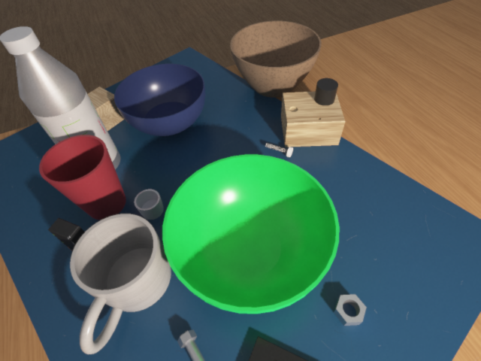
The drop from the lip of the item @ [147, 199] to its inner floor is 1.9 centimeters.
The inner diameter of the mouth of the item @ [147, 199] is 2.7 centimeters.
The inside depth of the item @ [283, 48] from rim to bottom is 7.6 centimeters.
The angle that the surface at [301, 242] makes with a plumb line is 51 deg.
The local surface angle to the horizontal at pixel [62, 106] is 90 deg.
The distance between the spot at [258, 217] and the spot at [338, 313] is 13.5 centimeters.
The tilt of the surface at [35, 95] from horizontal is 64 deg.
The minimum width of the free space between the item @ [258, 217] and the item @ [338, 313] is 3.6 centimeters.
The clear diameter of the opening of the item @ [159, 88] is 13.0 centimeters.
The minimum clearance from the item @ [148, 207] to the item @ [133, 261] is 3.3 centimeters.
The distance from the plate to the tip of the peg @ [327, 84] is 2.6 centimeters.
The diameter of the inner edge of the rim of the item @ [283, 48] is 13.8 centimeters.
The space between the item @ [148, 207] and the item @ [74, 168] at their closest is 2.1 centimeters.
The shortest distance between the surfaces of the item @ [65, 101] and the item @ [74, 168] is 1.2 centimeters.
